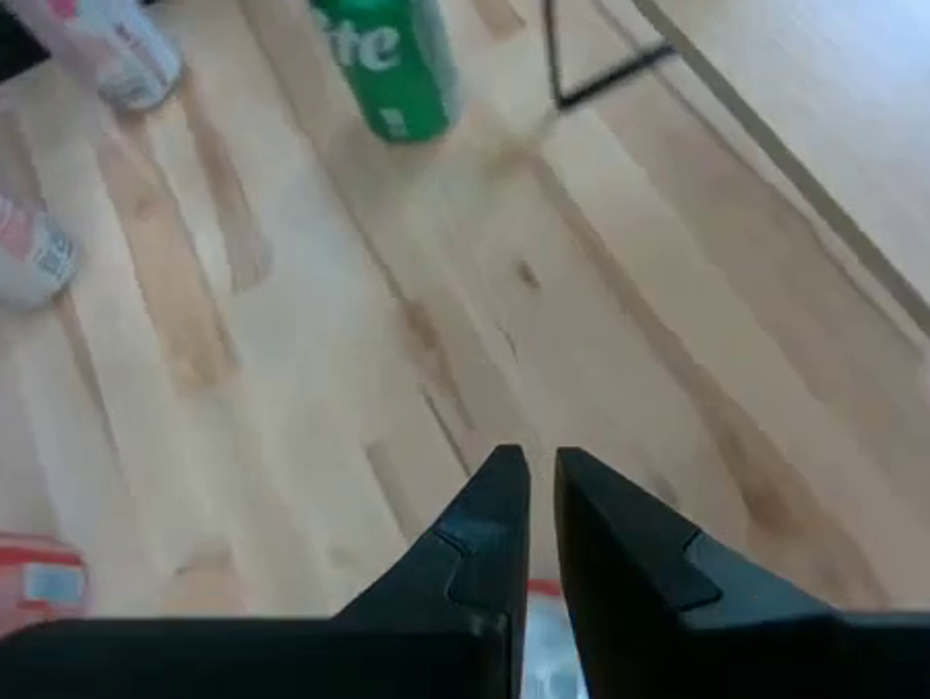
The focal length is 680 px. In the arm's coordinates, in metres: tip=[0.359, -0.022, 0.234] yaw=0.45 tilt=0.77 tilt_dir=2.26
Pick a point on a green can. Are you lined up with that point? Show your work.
Green can: at (385, 34)
Spot straight below the gripper: (626, 589)
Error right in the picture: about -0.098 m
Error up in the picture: about 0.265 m
Picture right, in the arm's axes = (cos(yaw), sin(yaw)) = (cos(0.45), sin(0.45)) = (0.900, 0.435)
Picture up, in the arm's axes = (-sin(yaw), cos(yaw)) = (-0.435, 0.900)
Move = error right * picture right + error up * picture up = -0.098 * (0.900, 0.435) + 0.265 * (-0.435, 0.900) = (-0.203, 0.196) m
New position = tip + move = (0.359, -0.022) + (-0.203, 0.196) = (0.156, 0.174) m
Length of the move = sqrt((-0.203)^2 + 0.196^2) = 0.282 m
Lined up (within 0.02 m)? 0.282 >= 0.02, so no
